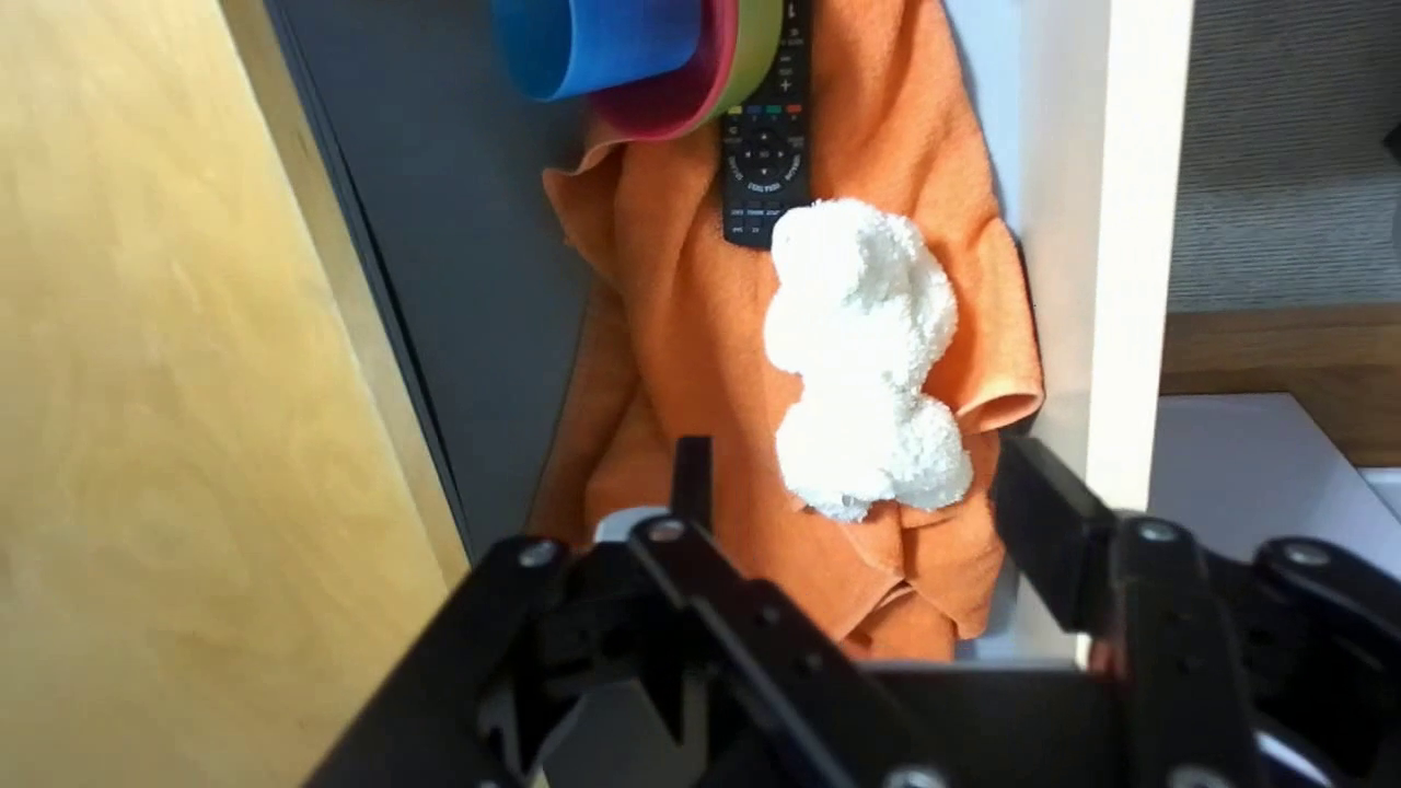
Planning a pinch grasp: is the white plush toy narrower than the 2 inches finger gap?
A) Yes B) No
B
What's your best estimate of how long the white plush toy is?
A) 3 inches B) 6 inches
B
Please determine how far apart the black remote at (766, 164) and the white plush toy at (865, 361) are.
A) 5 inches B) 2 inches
A
